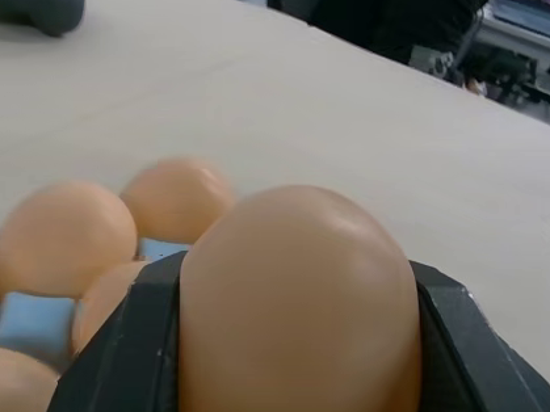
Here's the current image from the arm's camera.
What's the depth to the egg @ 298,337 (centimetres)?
6.7 cm

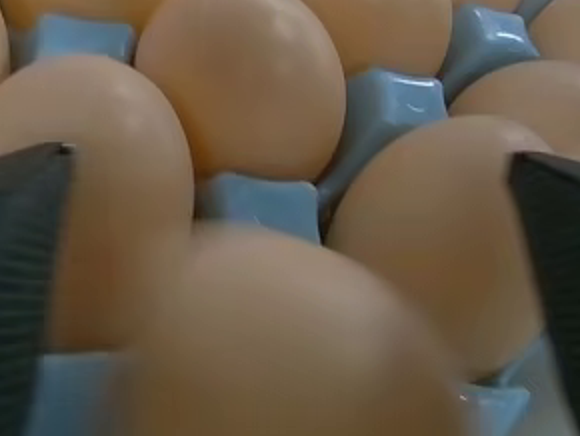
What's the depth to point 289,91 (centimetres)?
13.6 cm

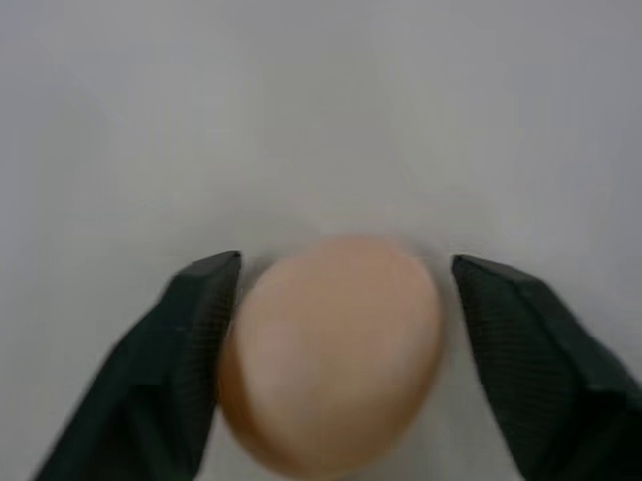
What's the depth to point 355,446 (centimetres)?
7.2 cm

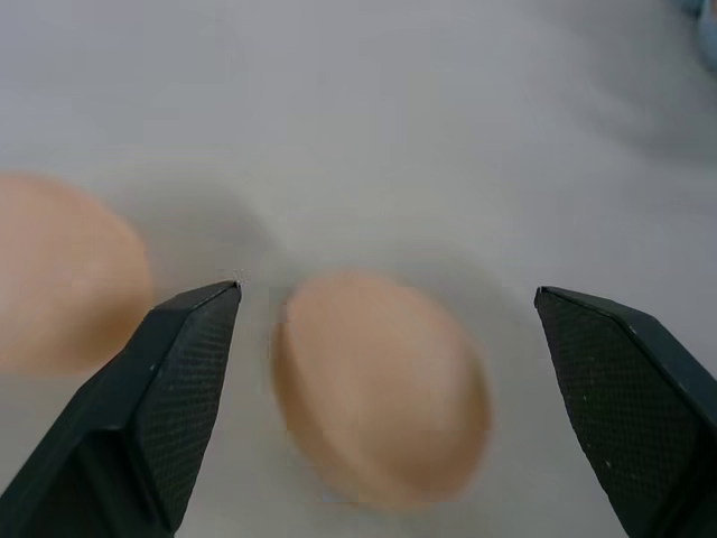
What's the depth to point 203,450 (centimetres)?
7.8 cm

